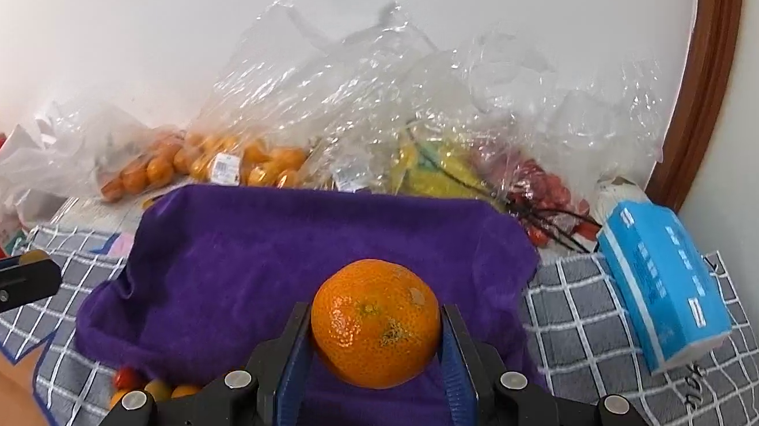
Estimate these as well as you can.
(1) Turned a quarter turn counterclockwise, would the blue tissue pack at (664,287) sit above the orange at (374,313) in the picture?
Solution: yes
(2) A card covers exactly one half of the image, right or left. Which half must it be if the blue tissue pack at (664,287) is showing?
Solution: left
